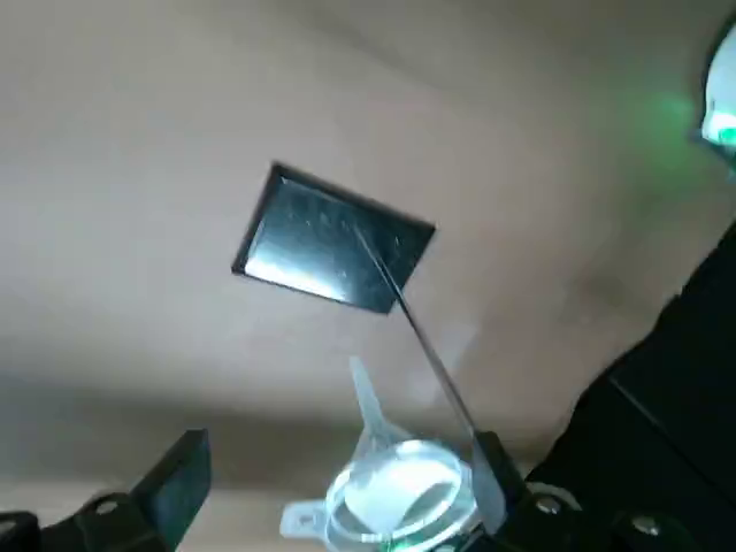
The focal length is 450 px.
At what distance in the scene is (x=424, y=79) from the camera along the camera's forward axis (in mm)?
454

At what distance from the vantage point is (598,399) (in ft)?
2.725

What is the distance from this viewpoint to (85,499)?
620mm

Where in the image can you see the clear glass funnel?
(400, 497)

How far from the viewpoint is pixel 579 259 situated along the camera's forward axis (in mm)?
640

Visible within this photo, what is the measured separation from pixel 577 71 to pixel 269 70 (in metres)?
0.338

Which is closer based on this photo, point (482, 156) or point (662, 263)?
point (482, 156)

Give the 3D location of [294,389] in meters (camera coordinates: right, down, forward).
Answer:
(-0.104, 0.155, 0.619)

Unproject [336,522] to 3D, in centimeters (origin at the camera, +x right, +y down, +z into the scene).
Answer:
(-1.8, 12.9, 23.3)

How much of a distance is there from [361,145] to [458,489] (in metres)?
0.349

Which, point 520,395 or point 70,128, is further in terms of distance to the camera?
point 520,395

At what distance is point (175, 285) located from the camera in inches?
19.48

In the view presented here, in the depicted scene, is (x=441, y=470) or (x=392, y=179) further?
(x=392, y=179)

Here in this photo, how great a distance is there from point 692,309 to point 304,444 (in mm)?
666

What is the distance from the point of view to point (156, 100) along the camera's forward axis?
40.0cm

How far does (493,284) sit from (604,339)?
27.7 cm

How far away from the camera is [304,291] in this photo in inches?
20.80

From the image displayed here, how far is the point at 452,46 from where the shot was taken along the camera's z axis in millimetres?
444
